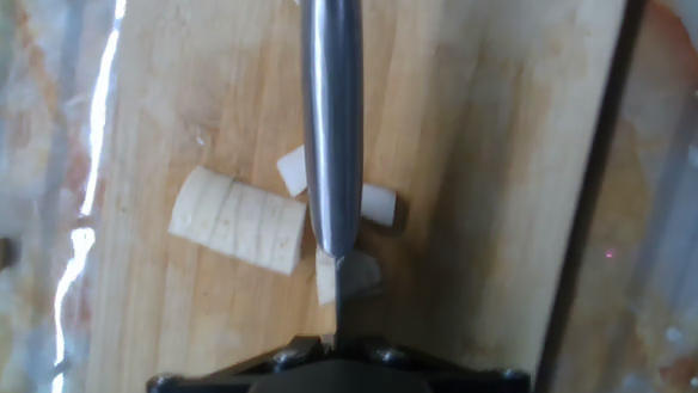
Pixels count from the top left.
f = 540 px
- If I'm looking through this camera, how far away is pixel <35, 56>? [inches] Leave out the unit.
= 11.7
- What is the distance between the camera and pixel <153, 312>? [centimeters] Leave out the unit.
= 29.4
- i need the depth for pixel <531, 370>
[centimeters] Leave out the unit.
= 26.9
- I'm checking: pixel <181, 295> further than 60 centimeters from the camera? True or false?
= False
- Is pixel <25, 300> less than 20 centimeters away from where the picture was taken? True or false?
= False
